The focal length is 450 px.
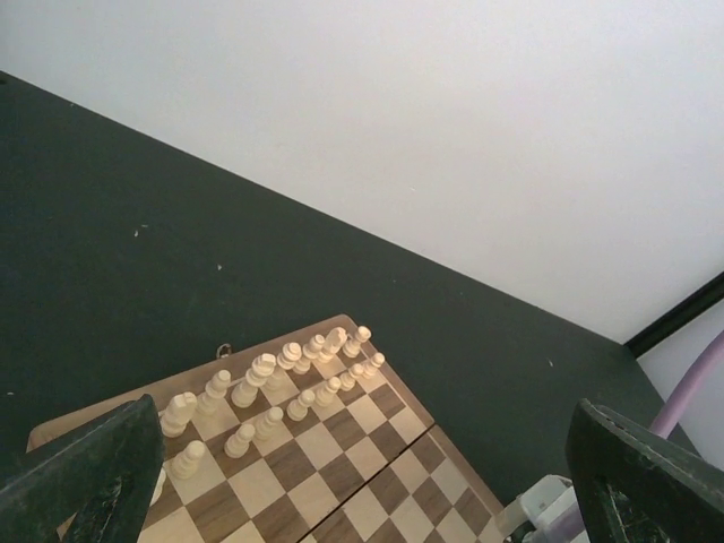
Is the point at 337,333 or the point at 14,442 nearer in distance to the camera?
the point at 14,442

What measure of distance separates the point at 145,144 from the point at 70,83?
0.381 feet

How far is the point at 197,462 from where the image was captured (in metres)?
0.27

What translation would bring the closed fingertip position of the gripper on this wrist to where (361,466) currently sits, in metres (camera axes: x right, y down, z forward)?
(-0.002, 0.118, 0.253)

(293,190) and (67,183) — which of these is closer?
(67,183)

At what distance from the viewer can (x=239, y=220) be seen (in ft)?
1.76

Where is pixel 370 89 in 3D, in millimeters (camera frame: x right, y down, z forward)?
(9, -240, 574)

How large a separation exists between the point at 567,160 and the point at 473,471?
478 millimetres

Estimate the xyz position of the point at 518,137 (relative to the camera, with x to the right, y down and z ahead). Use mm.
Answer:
(221, -196, 630)

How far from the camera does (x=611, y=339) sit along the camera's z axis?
0.90 metres

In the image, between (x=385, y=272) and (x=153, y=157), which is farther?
(x=385, y=272)

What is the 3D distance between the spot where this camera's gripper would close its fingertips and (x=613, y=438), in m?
0.05

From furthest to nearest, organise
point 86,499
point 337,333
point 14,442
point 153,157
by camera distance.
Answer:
point 153,157 > point 337,333 > point 14,442 > point 86,499

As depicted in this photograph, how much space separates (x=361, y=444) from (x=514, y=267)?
20.66 inches

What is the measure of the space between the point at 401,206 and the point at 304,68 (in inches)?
9.62

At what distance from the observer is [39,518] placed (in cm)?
6.2

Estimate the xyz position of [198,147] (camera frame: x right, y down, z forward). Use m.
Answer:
(-0.227, -0.175, 0.607)

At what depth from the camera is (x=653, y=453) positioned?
0.07 m

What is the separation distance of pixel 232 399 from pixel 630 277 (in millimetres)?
781

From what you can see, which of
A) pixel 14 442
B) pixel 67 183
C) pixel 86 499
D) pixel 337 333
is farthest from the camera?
pixel 67 183

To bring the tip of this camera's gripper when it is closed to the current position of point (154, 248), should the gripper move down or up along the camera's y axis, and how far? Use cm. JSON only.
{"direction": "up", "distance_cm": 5.9}

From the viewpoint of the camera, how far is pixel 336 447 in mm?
350

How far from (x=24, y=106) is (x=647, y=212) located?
2.902 feet

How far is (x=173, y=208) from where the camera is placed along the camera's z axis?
0.49 m

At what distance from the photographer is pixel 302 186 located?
65.6 centimetres

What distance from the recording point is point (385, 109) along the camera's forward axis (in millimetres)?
590

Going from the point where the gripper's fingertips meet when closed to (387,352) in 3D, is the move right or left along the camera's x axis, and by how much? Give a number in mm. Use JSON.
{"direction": "right", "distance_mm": 26}
